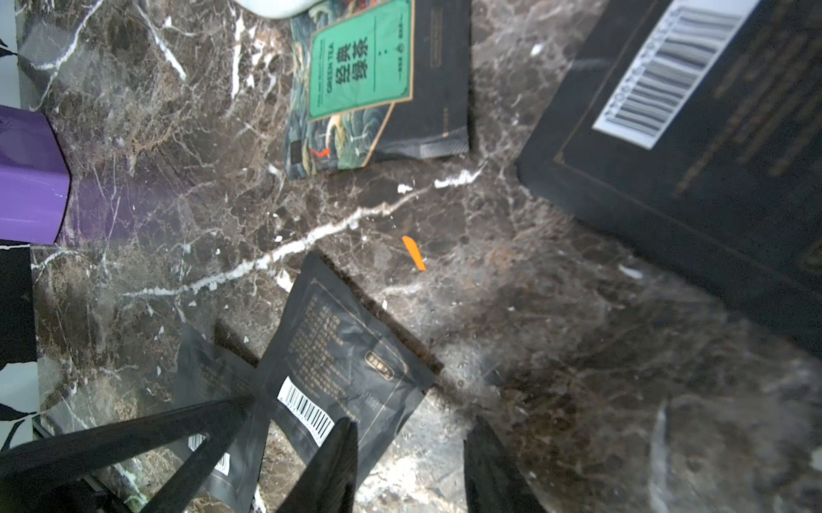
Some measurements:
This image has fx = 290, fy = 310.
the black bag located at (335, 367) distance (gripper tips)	5.0 centimeters
